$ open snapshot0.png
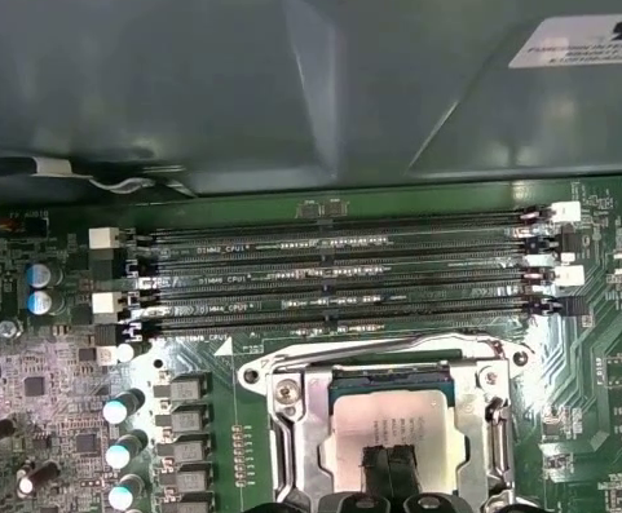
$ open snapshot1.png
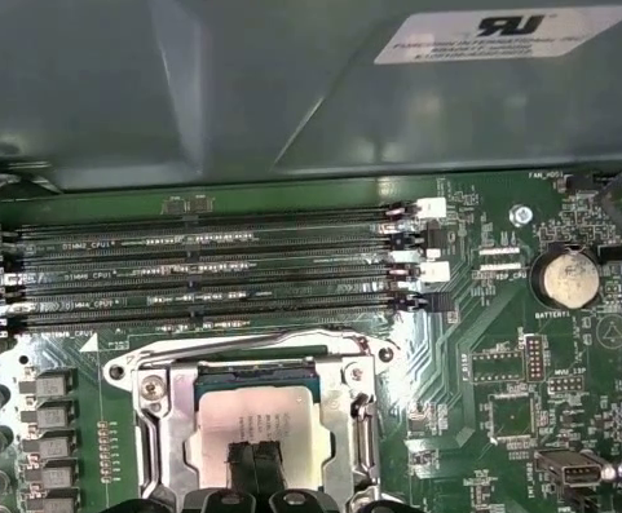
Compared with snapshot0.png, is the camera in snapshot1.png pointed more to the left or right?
right

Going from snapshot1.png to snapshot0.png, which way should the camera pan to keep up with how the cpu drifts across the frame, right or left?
right

